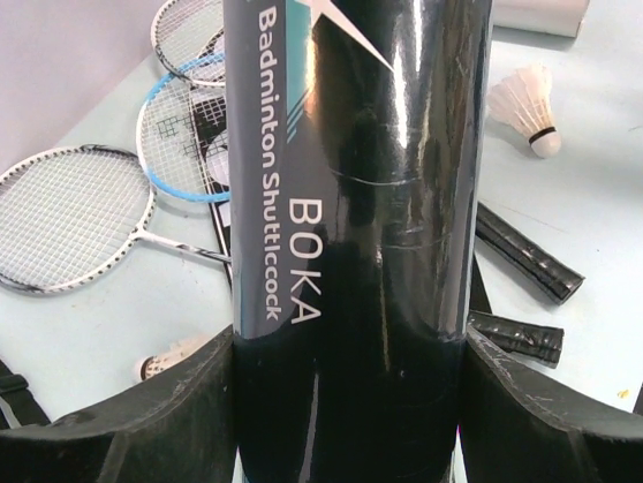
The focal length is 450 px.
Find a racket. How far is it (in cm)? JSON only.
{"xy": [69, 210], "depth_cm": 51.0}
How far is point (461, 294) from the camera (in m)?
0.113
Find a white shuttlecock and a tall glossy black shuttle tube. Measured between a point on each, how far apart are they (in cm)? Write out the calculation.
White shuttlecock: pixel (520, 98), depth ≈ 44.2 cm
Tall glossy black shuttle tube: pixel (356, 95), depth ≈ 8.8 cm
Gap in the image plane ≈ 21.4 cm
Depth gap = 44.2 − 8.8 = 35.4 cm
Total distance = √(gap in the image plane² + depth gap²) = √(21.4² + 35.4²) = 41.4 cm
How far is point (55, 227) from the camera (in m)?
0.500
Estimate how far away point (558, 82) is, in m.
0.494
